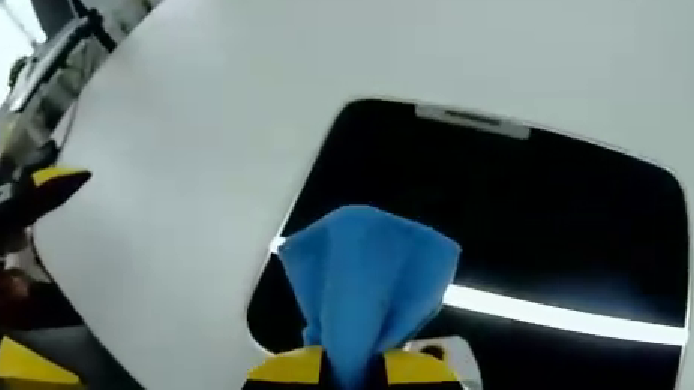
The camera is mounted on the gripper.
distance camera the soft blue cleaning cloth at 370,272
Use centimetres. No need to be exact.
11 cm.
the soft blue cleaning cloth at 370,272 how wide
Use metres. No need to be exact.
0.06 m.
